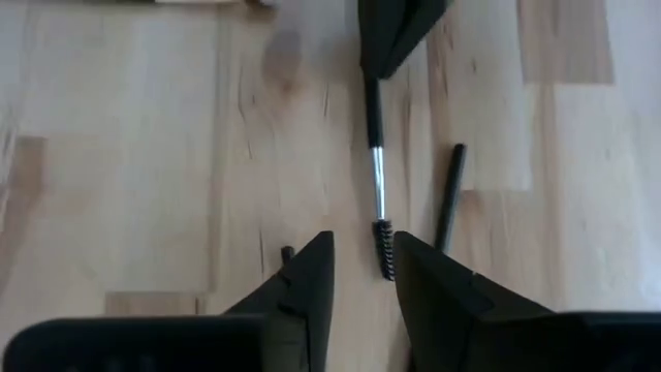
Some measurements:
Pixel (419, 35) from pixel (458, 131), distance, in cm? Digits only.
4.4
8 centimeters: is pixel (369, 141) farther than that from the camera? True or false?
true
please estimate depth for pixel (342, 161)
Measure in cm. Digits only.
14.3
